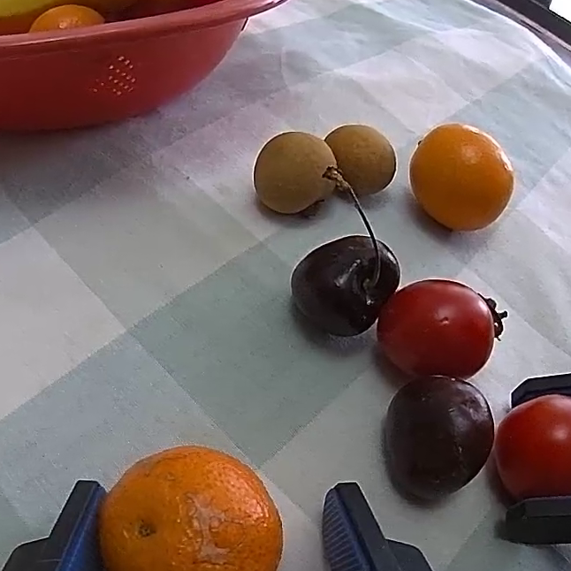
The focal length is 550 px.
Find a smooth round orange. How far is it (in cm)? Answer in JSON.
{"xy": [190, 524], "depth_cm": 9.7}
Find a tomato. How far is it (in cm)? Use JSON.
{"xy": [553, 440], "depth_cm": 11.7}
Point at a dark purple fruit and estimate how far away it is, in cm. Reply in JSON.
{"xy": [441, 420], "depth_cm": 12.0}
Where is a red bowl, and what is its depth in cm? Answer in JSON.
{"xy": [107, 73], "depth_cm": 15.8}
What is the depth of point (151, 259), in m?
0.167
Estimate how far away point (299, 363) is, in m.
0.152
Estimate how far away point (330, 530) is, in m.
0.118
